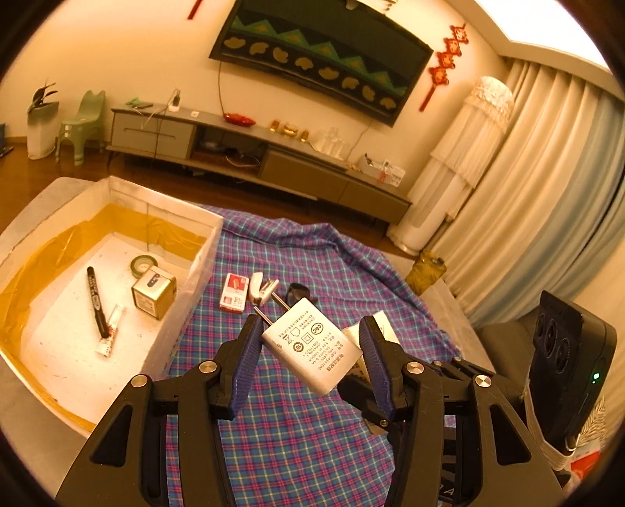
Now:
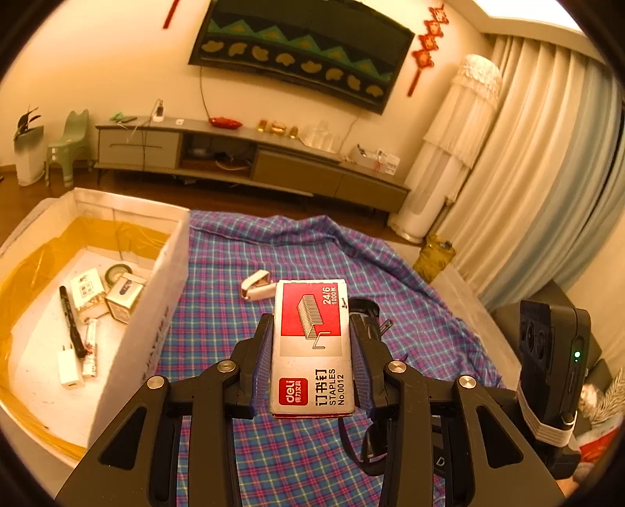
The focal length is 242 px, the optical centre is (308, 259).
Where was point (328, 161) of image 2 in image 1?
[335, 168]
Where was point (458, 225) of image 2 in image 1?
[455, 242]
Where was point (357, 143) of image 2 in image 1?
[365, 152]
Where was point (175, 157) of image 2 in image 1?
[187, 148]
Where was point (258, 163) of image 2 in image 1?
[267, 163]
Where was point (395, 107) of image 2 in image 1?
[405, 121]
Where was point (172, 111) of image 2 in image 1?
[188, 102]
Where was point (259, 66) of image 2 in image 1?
[278, 67]
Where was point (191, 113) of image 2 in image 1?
[207, 106]
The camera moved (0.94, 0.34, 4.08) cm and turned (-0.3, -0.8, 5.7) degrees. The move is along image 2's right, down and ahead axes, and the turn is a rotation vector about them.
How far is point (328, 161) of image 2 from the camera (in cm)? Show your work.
In image 1: (335, 168)
Lens distortion: too large to triangulate
Estimated depth ~ 144.3 cm
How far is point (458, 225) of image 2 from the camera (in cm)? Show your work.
In image 1: (455, 242)
Lens distortion: too large to triangulate
Estimated depth ~ 173.9 cm
